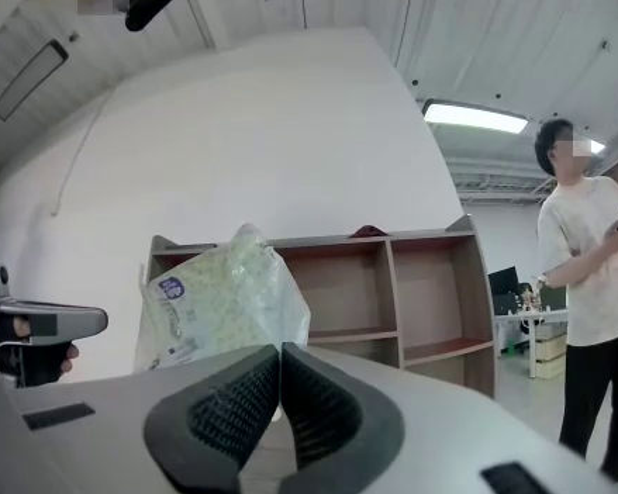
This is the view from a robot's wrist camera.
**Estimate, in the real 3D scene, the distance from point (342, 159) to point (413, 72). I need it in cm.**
Estimated: 34.5cm.

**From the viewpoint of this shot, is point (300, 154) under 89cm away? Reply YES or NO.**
YES

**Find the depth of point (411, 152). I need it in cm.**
Looks like 35.9cm.

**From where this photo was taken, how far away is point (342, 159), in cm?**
The depth is 38.7cm.

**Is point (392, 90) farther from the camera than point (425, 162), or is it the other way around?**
It would be point (392, 90).

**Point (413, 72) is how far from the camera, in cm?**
Its depth is about 42.6cm.

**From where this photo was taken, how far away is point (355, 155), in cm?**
About 38.3cm.

